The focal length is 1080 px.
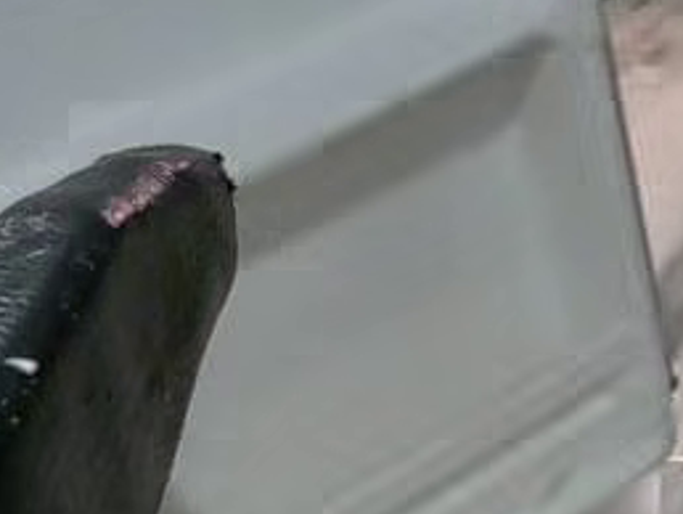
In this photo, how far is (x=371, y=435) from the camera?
2.225 feet

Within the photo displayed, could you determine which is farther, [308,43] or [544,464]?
[544,464]

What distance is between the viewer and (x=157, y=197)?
0.08 meters

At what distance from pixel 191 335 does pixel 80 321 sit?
0.077 ft

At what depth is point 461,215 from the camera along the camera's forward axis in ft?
2.06

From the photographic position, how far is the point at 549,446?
69.4 centimetres

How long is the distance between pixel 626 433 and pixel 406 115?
27.5cm

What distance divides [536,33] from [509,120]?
9.3cm

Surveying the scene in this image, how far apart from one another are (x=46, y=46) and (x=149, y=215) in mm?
425

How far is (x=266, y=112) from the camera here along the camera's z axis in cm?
50.9

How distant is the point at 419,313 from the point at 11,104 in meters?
0.27

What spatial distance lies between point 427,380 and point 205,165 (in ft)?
1.92

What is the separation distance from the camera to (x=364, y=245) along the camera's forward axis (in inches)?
23.92

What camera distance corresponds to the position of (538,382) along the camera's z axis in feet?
2.25

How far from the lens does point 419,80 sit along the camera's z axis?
50.1cm

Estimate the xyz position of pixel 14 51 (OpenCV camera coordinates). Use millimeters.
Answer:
(-138, -89, 478)

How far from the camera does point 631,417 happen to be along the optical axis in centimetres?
68.9

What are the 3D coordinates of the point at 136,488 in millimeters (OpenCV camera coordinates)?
(-15, 17, 84)

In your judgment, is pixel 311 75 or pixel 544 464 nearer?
pixel 311 75

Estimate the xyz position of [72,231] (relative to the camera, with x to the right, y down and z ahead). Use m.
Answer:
(-0.018, -0.002, 0.077)
